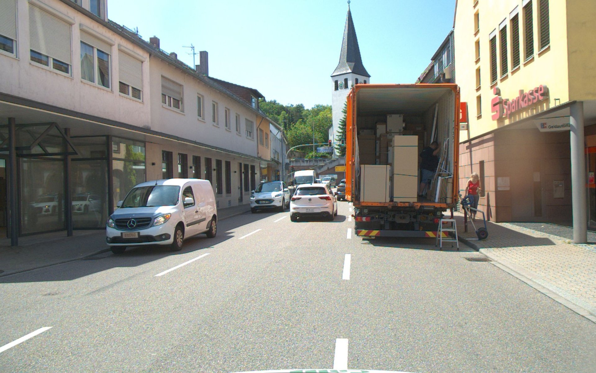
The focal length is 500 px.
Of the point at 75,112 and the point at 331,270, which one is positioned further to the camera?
the point at 75,112

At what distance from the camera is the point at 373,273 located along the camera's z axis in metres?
8.74

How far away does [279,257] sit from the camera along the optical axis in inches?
410

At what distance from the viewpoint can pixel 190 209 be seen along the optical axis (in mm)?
13473

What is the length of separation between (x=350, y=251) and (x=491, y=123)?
8776 mm

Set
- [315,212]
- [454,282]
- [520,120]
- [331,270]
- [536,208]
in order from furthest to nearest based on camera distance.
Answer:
1. [315,212]
2. [536,208]
3. [520,120]
4. [331,270]
5. [454,282]

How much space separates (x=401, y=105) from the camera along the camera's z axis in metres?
16.4

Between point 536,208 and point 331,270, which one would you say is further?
point 536,208

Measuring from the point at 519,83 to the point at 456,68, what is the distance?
329 inches

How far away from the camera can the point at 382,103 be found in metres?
15.9

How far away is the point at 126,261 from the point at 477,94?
1395 centimetres

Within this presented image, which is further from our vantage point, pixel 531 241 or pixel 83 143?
pixel 83 143

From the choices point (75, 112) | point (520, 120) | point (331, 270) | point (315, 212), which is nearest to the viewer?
point (331, 270)

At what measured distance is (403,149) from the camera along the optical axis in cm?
1268

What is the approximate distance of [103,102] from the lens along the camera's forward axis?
1710 cm

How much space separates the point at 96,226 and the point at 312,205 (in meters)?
7.92

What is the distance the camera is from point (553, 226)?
1491 centimetres

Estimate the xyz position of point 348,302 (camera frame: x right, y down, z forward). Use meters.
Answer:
(0.61, 1.50, 6.63)

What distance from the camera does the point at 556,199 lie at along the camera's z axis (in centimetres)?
1694

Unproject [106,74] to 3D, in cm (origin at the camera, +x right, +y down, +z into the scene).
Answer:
(-692, -365, 1769)

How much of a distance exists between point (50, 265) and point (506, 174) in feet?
46.0

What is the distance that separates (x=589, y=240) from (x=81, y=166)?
16044 millimetres

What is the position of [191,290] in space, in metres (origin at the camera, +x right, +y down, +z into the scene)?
(-1.64, 1.49, 7.35)
